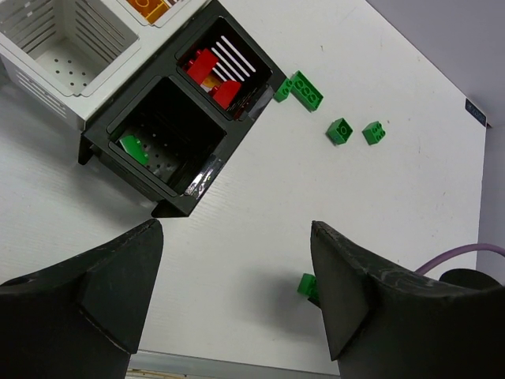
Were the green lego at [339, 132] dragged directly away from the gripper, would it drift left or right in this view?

Right.

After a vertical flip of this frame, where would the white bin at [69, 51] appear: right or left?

Left.

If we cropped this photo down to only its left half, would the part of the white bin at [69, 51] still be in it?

Yes.

